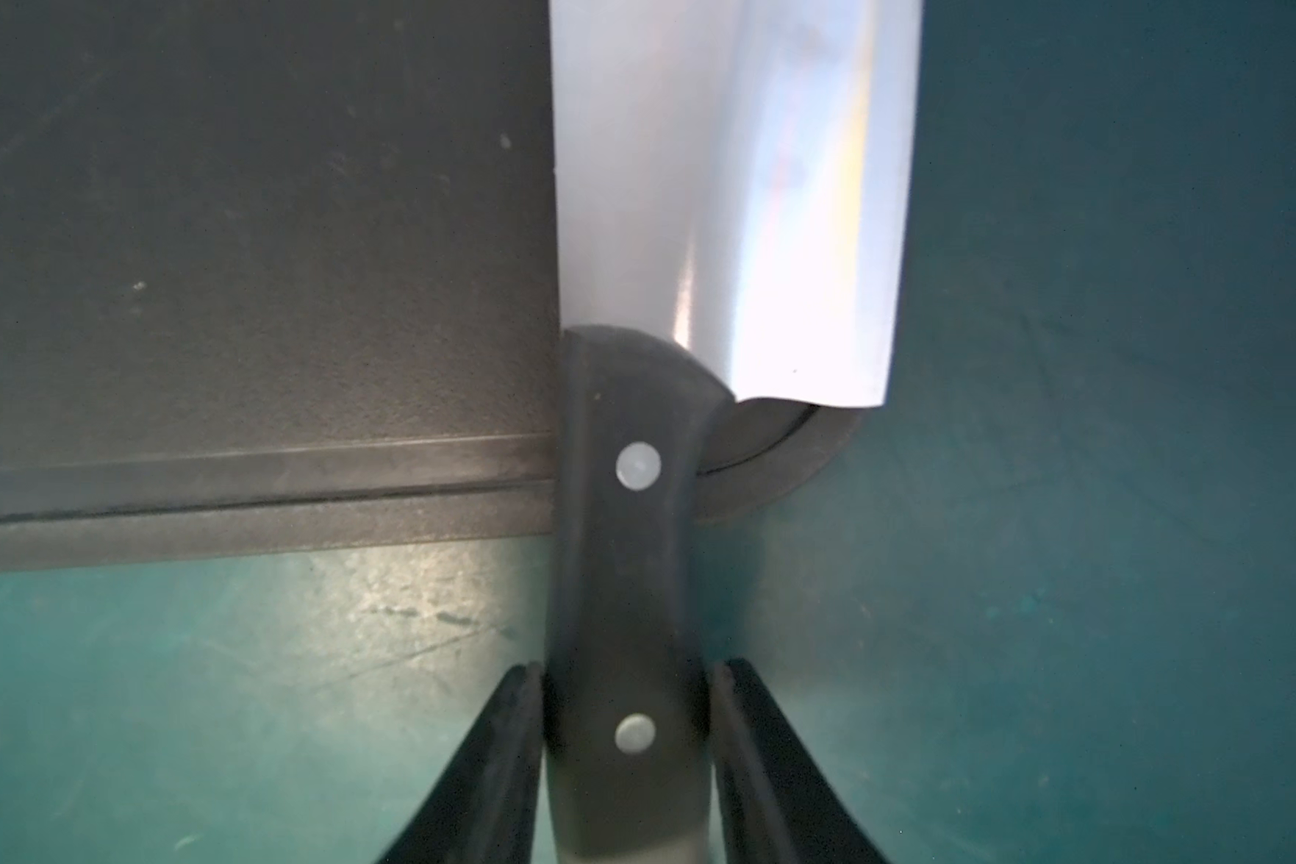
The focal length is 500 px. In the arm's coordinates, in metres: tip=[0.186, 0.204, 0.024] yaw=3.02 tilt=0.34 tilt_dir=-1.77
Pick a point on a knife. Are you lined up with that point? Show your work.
Knife: at (727, 230)
Spot straight below the gripper: (615, 714)
Error right in the image ≈ 0.020 m
Error up in the image ≈ 0.084 m
Image right, in the arm's axes = (cos(yaw), sin(yaw)) = (cos(3.02), sin(3.02)) = (-0.993, 0.121)
Image up, in the arm's axes = (-sin(yaw), cos(yaw)) = (-0.121, -0.993)
Move = error right × image right + error up × image up = 0.020 × (-0.993, 0.121) + 0.084 × (-0.121, -0.993) = (-0.030, -0.081) m
New position = tip + move = (0.186, 0.204) + (-0.030, -0.081) = (0.156, 0.123) m
Distance to move = √((-0.030)² + (-0.081)²) = 0.086 m
Lined up (within 0.02 m)? 0.086 ≥ 0.02, so no
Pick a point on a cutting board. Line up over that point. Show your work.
Cutting board: at (215, 230)
Spot straight below the gripper: (615, 714)
Error right in the image ≈ -0.078 m
Error up in the image ≈ 0.086 m
Image right, in the arm's axes = (cos(yaw), sin(yaw)) = (cos(3.02), sin(3.02)) = (-0.993, 0.121)
Image up, in the arm's axes = (-sin(yaw), cos(yaw)) = (-0.121, -0.993)
Move = error right × image right + error up × image up = -0.078 × (-0.993, 0.121) + 0.086 × (-0.121, -0.993) = (0.067, -0.095) m
New position = tip + move = (0.186, 0.204) + (0.067, -0.095) = (0.253, 0.109) m
Distance to move = √(0.067² + (-0.095)²) = 0.116 m
Already lined up (within 0.02 m)? 0.116 ≥ 0.02, so no
